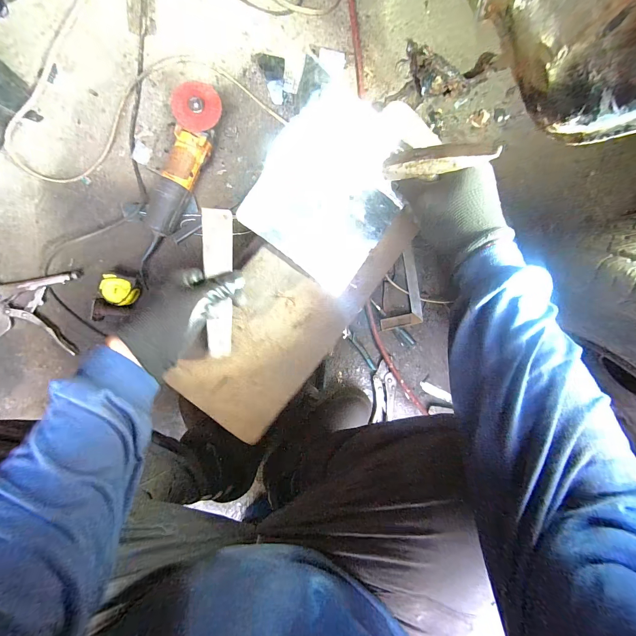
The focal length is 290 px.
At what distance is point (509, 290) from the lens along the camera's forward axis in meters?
0.266

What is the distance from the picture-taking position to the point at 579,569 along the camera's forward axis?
19.0 centimetres

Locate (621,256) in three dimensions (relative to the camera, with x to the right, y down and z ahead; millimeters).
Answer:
(297, -60, 288)

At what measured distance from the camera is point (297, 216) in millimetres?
384

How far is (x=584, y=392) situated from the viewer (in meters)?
0.239

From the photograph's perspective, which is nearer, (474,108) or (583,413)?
(583,413)

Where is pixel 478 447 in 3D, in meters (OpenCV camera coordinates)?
(0.146, 0.118, 0.267)

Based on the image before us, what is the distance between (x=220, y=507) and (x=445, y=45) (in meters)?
1.220

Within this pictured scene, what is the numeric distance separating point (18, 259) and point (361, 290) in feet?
2.318

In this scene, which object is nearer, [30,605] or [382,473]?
[30,605]

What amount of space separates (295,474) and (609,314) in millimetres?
519

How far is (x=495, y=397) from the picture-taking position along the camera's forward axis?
0.854 feet

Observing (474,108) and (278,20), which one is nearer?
(278,20)

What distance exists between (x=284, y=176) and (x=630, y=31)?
0.310 metres

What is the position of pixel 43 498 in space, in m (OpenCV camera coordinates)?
(-0.205, 0.135, 0.220)

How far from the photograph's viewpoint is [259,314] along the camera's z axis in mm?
387

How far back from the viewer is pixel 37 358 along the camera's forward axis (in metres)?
0.620

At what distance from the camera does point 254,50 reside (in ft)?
2.071

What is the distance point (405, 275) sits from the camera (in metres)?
0.699

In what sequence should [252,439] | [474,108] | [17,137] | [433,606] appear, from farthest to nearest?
[474,108]
[17,137]
[252,439]
[433,606]

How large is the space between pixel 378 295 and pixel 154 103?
63.4cm

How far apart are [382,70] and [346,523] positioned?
0.875 meters

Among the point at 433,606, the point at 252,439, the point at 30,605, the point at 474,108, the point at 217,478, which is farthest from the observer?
the point at 474,108
